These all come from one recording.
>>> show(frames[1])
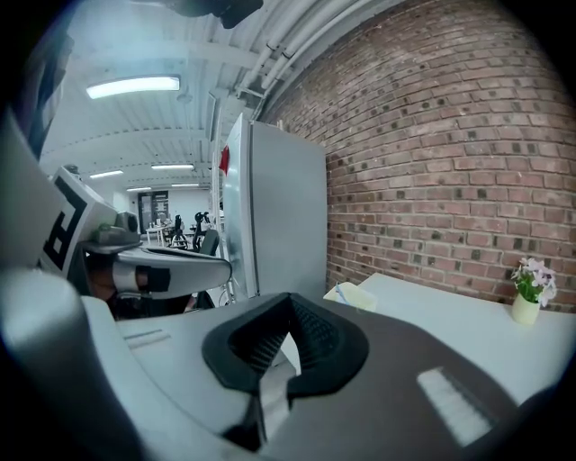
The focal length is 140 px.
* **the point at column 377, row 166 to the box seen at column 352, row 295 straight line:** 618 millimeters
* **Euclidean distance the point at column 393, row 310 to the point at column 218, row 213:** 1127 millimeters
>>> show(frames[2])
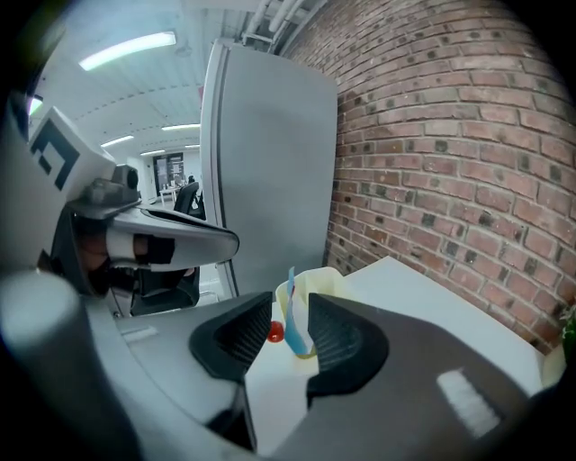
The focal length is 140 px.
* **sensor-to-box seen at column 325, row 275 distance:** 221 millimeters
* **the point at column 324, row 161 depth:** 545 millimeters
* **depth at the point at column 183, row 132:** 3104 millimeters
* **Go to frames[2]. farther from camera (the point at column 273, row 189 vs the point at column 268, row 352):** the point at column 273, row 189
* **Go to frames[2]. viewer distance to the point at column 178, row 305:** 527 millimeters
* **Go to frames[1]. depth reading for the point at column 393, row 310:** 353 millimeters
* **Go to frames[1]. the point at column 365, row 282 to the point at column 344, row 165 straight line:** 659 millimeters
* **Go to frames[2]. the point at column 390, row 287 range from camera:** 300 millimeters
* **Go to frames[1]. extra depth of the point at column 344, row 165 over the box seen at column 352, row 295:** 414 millimeters
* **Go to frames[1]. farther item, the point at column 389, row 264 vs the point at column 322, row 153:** the point at column 322, row 153
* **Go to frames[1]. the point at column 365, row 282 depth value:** 552 millimeters
